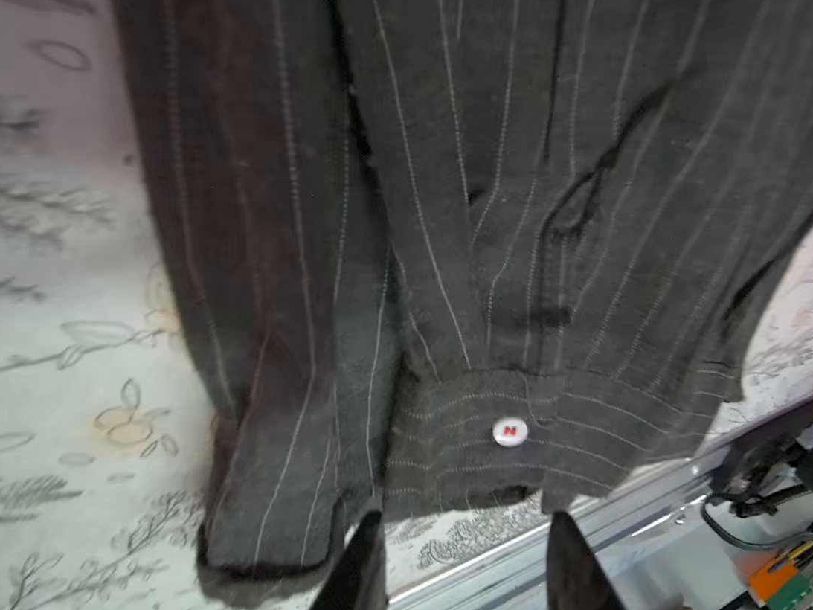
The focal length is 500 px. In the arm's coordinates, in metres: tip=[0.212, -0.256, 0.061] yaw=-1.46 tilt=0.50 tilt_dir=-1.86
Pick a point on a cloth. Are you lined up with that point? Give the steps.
Cloth: pixel (527, 39)
Spot straight below the gripper: (384, 361)
Offset right in the picture ~ 0.035 m
Offset up in the picture ~ 0.071 m
Picture right, in the arm's axes = (cos(yaw), sin(yaw)) = (cos(-1.46), sin(-1.46)) = (0.111, -0.994)
Picture up, in the arm's axes = (-sin(yaw), cos(yaw)) = (0.994, 0.111)
Move = offset right * picture right + offset up * picture up = 0.035 * (0.111, -0.994) + 0.071 * (0.994, 0.111) = (0.074, -0.027) m
Target = tip + move = (0.212, -0.256) + (0.074, -0.027) = (0.286, -0.283) m
Distance to move = sqrt(0.074**2 + (-0.027)**2) = 0.079 m
Lined up (within 0.02 m)? 0.079 >= 0.02, so no
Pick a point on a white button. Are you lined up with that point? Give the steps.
White button: pixel (508, 433)
Spot straight below the gripper: (384, 361)
Offset right in the picture ~ 0.033 m
Offset up in the picture ~ -0.039 m
Picture right, in the arm's axes = (cos(yaw), sin(yaw)) = (cos(-1.46), sin(-1.46)) = (0.111, -0.994)
Picture up, in the arm's axes = (-sin(yaw), cos(yaw)) = (0.994, 0.111)
Move = offset right * picture right + offset up * picture up = 0.033 * (0.111, -0.994) + (-0.039) * (0.994, 0.111) = (-0.035, -0.037) m
Target = tip + move = (0.212, -0.256) + (-0.035, -0.037) = (0.177, -0.293) m
Distance to move = sqrt((-0.035)**2 + (-0.037)**2) = 0.051 m
Lined up (within 0.02 m)? 0.051 >= 0.02, so no
